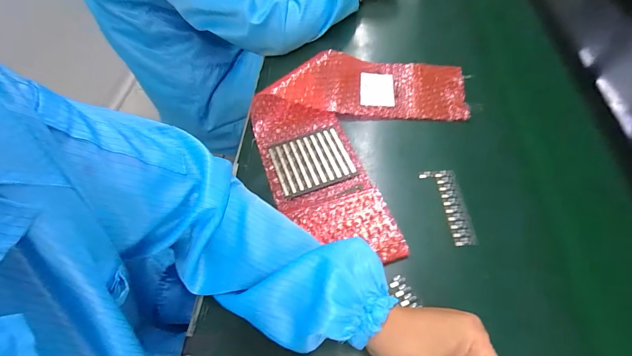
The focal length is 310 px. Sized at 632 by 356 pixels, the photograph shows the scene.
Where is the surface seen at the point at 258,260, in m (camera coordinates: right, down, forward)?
(-0.051, 0.072, 0.275)

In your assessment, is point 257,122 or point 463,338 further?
point 257,122

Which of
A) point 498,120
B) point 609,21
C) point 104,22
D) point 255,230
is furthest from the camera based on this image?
point 609,21

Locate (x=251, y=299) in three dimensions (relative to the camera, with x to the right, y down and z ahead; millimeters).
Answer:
(-55, 103, 266)

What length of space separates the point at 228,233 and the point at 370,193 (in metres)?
0.173

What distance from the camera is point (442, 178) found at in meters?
0.391

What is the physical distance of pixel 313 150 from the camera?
422mm

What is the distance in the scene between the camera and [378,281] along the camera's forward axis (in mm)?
268

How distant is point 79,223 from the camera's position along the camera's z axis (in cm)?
21.8

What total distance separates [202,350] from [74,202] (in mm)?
185

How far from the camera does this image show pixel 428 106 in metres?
0.454

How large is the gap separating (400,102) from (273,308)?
0.339 metres

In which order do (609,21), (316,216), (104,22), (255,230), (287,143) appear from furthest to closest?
(609,21) → (104,22) → (287,143) → (316,216) → (255,230)

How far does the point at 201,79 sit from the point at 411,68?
443mm

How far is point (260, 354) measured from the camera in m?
0.311

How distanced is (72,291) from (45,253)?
35 mm

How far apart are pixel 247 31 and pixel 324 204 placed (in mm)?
317

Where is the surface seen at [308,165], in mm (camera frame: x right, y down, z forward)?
(-9, -16, 410)

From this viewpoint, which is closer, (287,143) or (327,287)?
(327,287)

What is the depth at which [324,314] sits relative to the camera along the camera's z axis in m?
0.229

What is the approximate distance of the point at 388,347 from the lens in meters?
0.228

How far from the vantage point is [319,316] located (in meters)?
0.232

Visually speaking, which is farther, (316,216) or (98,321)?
(316,216)
